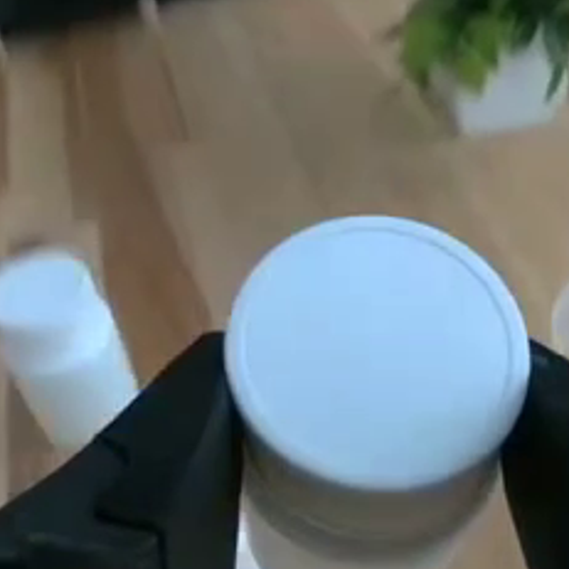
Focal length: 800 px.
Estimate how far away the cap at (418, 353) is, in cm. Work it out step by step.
Real size ~ 3.2 cm
Opposite edges: (227, 353), (528, 353)
Size in pixels = 528 - 227 = 301 px
Depth = focal length * real size / size in pixels = 800 * 3.2 / 301 = 8.5 cm
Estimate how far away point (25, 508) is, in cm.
6.2
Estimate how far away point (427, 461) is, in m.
0.078
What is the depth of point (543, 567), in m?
0.086
